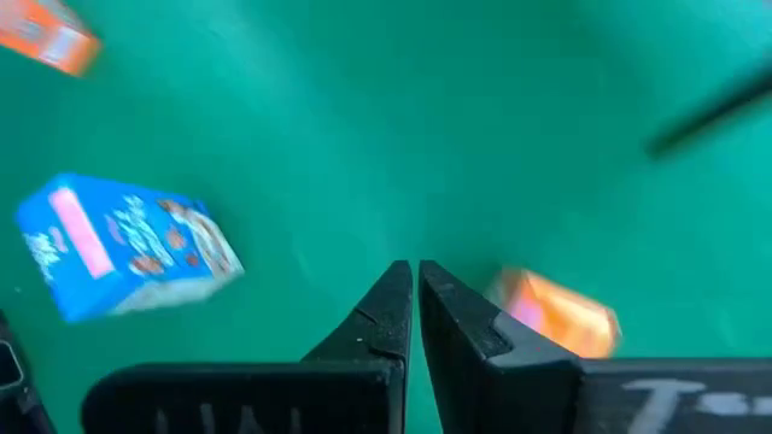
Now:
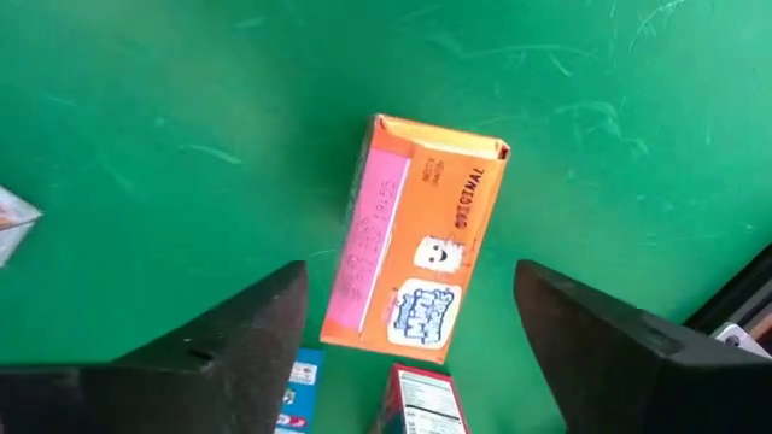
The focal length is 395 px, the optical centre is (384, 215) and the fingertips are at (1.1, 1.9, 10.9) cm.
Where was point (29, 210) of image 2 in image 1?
[238, 264]
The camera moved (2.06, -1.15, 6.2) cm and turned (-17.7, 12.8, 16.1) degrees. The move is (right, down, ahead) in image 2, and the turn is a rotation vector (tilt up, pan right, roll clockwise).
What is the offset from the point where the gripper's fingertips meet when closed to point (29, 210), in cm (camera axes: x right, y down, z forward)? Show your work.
In image 1: (238, 264)
Lens distortion: small
With the camera's turn undone = (238, 264) rotated by (17.7, -12.8, -16.1) degrees = (133, 197)
Shift in x = 133 - 29 = 104 px
Pixels from centre = 133 - 384 = -251 px
Depth = (focal length * move right - pixels from centre * move ahead) / shift = (395 * 2.06 - (-251) * 6.2) / 104 = (813.7 - (-1556.2)) / 104 = 2369.9 / 104 = 22.8 cm
Right of the camera ≈ -20.8 cm
Down from the camera ≈ -0.3 cm
From the fingertips = (right, down, depth) - fingertips = (-20.8, -0.3, 22.8) - (1.1, 1.9, 10.9) = (-21.9, -2.2, 11.9) cm
Between the fingers? no
